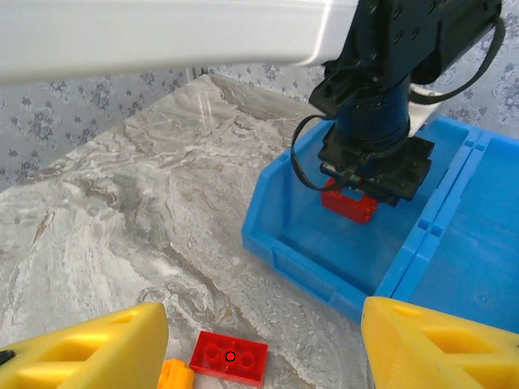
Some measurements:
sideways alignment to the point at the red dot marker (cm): 2.8 left
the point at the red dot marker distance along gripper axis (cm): 12.1
